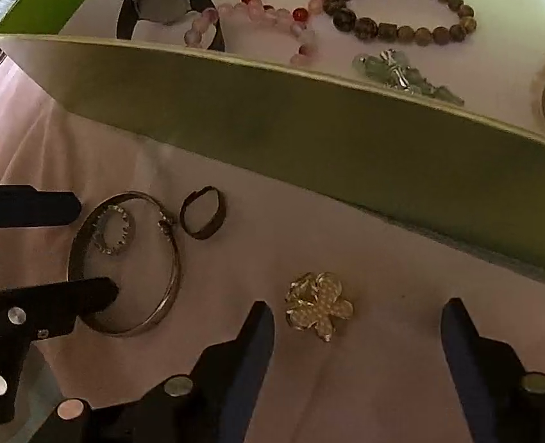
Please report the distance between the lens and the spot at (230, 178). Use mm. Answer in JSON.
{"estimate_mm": 157}
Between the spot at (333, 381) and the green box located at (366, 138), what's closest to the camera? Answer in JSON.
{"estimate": "green box located at (366, 138)"}
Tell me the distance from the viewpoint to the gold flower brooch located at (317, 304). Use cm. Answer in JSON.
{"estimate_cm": 13.0}
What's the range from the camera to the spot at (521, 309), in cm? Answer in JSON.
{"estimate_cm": 11.1}
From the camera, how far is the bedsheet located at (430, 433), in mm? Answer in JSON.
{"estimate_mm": 108}
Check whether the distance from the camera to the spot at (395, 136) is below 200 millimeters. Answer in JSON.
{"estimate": true}
